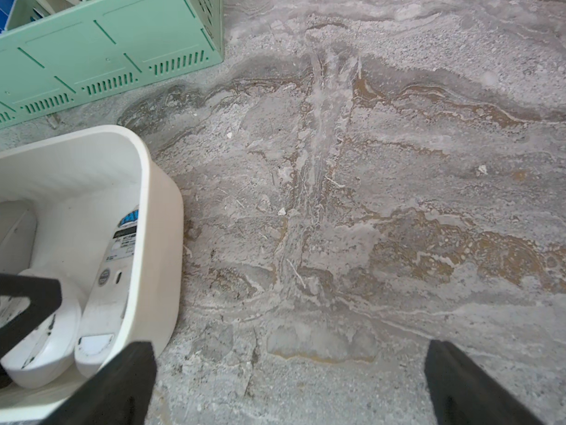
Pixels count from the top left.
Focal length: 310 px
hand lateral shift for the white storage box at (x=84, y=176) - 18.4 centimeters to the left
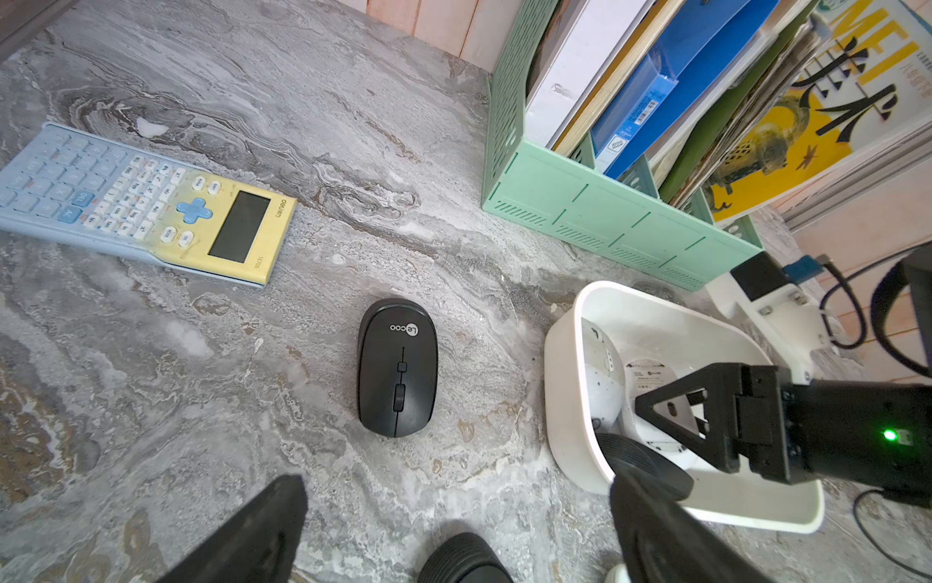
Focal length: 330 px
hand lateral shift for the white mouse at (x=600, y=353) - 12.1 centimeters to the right
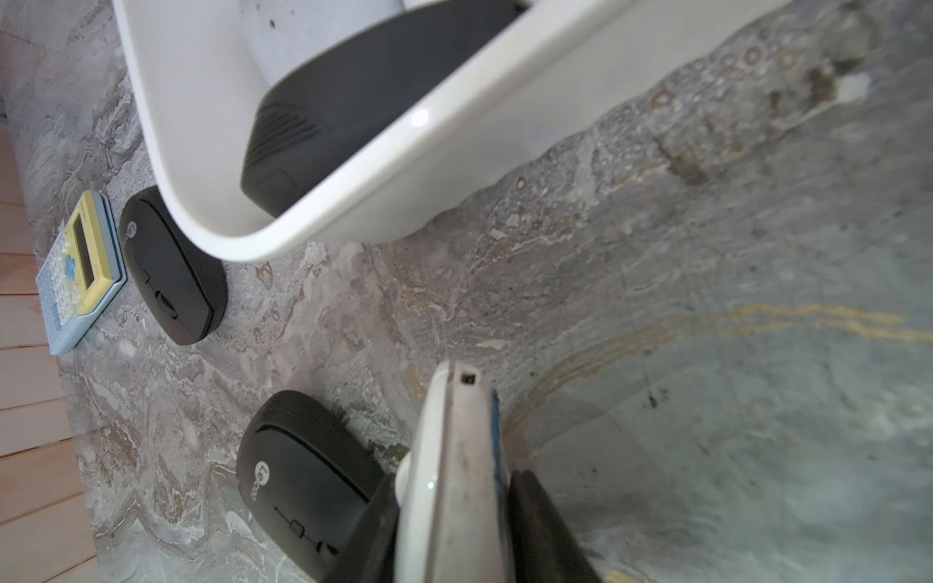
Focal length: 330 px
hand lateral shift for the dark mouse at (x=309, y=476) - 6.2 centimeters to the left
